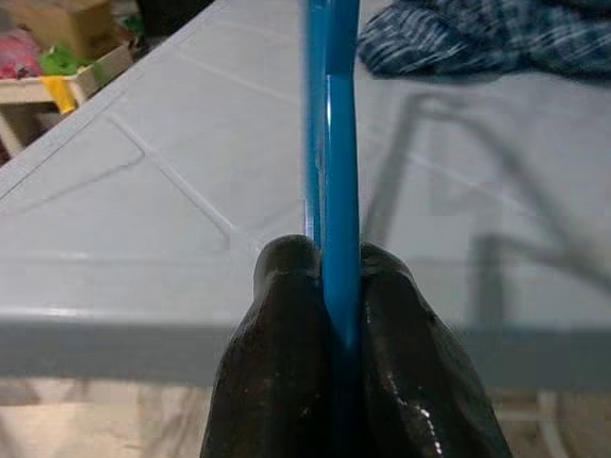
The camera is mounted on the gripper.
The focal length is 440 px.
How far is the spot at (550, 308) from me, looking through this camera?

14.9 cm

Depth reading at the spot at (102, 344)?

16.2 cm

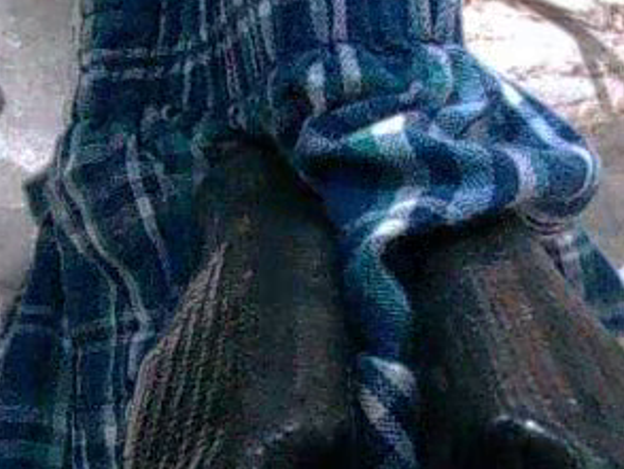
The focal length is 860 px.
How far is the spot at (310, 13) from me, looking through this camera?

8.8 cm

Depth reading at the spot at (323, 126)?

7.8 cm

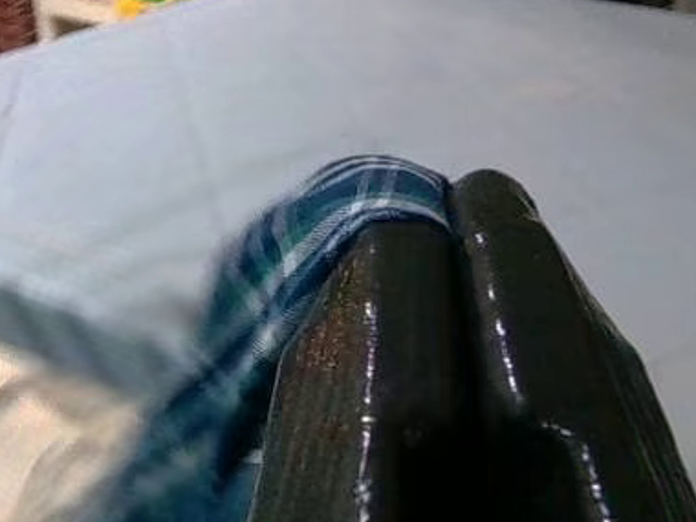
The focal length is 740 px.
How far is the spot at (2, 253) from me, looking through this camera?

31.2 cm

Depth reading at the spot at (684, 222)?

37.3 cm

